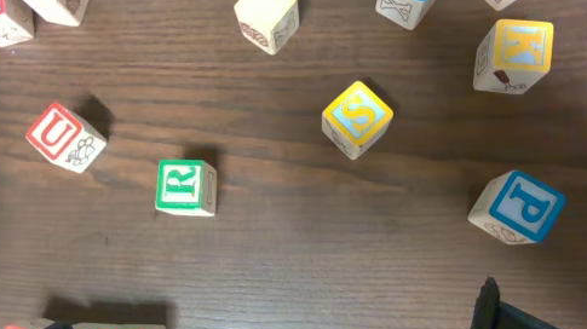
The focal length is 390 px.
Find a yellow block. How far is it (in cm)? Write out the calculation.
Pixel: (357, 113)
Edges: (340, 132), (377, 95)
Size in pixels = sqrt((377 - 340)^2 + (132 - 95)^2) = 52 px
Real size ≈ 3.0 cm
Depth = focal length * real size / size in pixels = 390 * 3.0 / 52 = 22.5 cm
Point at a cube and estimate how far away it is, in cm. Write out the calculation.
Pixel: (188, 179)
Edges: (185, 160), (185, 214)
Size in pixels = 214 - 160 = 54 px
Real size ≈ 3.2 cm
Depth = focal length * real size / size in pixels = 390 * 3.2 / 54 = 23.1 cm
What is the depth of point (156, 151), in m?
0.269
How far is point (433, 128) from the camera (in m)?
0.249
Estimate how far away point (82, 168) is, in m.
0.271
